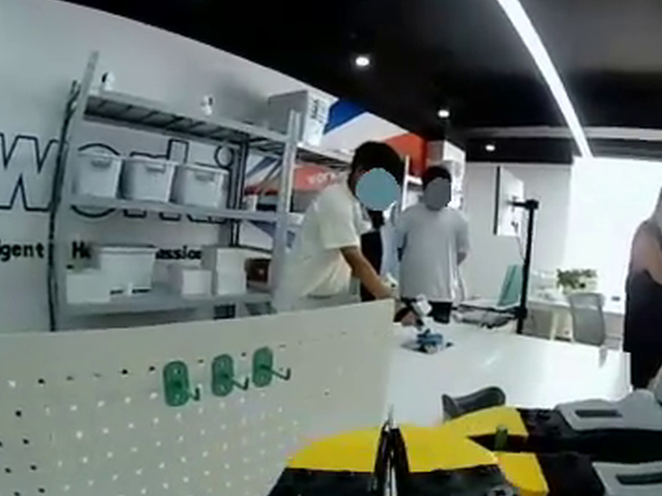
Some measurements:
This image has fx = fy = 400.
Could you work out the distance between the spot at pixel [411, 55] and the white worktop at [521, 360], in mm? 3112
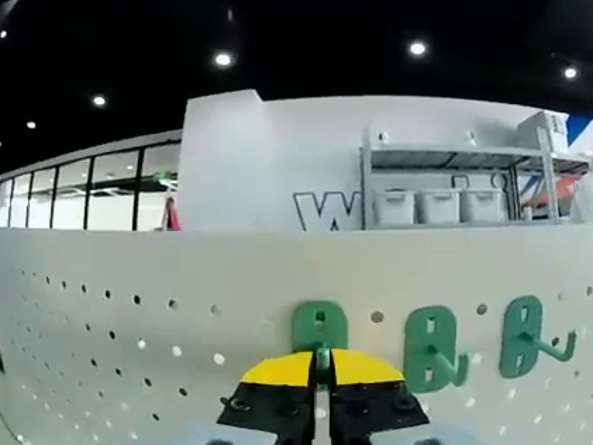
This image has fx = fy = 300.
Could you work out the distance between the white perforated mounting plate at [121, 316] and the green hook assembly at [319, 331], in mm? 117
